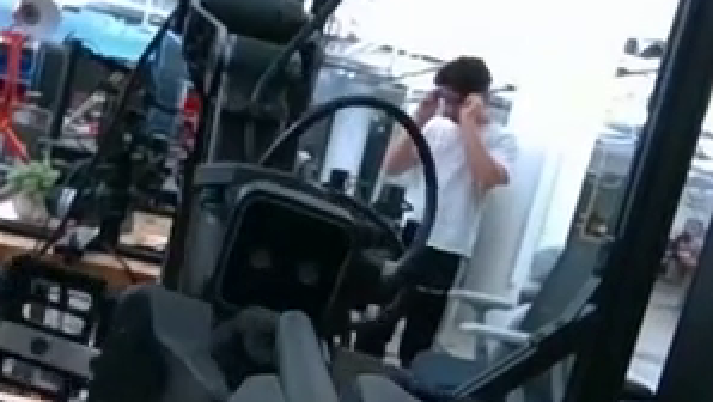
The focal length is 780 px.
The depth at the surface at column 680, row 72 is 65cm.
In this photo, of the surface at column 573, row 379 and the surface at column 123, row 242, the more distant one is the surface at column 123, row 242.
The z-distance from the camera to the surface at column 544, row 151 is 470cm.
The z-distance from the camera to the surface at column 618, row 68 is 471cm.
